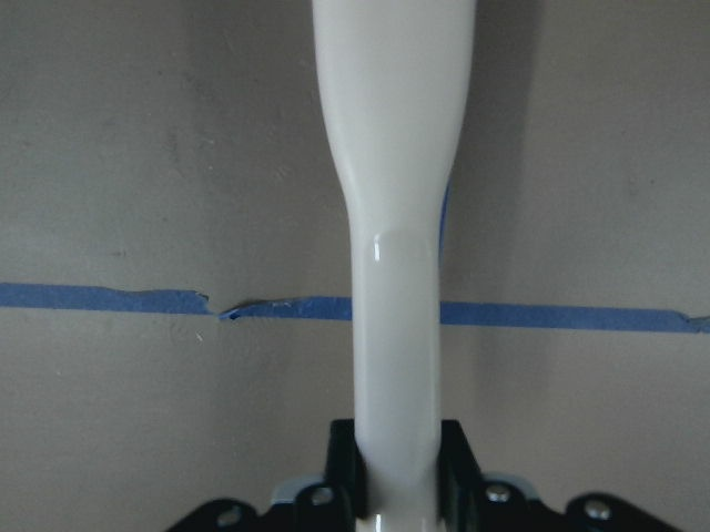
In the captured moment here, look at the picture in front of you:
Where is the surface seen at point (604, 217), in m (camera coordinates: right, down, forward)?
(0.090, -0.017, 0.191)

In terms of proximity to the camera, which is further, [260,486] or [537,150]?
[260,486]

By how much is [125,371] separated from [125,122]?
0.10 metres

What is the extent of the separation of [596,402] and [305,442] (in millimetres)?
127

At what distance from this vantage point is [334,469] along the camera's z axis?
0.419 feet

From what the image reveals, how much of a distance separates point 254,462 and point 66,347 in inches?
3.62

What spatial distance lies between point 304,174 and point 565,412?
0.15 m

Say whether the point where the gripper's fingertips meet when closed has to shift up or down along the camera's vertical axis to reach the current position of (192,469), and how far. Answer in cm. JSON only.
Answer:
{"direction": "down", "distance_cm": 3.1}

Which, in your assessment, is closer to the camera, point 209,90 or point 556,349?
point 209,90

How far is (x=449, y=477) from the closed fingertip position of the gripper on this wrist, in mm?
31

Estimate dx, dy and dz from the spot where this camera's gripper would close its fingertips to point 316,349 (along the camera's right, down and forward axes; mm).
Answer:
(-29, -25, 47)

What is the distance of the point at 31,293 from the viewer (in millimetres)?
195

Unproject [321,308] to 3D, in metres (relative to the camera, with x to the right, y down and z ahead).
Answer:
(-0.016, 0.018, 0.201)

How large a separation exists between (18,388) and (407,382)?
6.69 inches

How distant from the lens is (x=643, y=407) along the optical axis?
222 mm

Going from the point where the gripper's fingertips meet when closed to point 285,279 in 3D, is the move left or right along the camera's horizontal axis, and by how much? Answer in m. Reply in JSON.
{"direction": "left", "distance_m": 0.040}

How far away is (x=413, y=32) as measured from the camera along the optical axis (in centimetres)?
12.9

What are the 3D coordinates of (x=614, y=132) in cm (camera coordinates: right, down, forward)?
(8.9, -4.6, 18.0)

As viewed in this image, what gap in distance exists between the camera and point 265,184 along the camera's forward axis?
0.18 metres

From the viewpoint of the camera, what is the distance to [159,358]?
0.21m

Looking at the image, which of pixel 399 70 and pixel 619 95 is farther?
pixel 619 95

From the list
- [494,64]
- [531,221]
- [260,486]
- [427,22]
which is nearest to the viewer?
[427,22]

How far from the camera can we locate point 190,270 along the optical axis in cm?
19.4

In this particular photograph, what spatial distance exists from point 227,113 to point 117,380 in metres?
0.12

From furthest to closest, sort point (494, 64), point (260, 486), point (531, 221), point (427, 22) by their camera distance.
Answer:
1. point (260, 486)
2. point (531, 221)
3. point (494, 64)
4. point (427, 22)

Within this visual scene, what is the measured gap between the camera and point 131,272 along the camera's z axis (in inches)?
7.61

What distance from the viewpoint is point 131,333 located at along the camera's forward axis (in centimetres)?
20.2
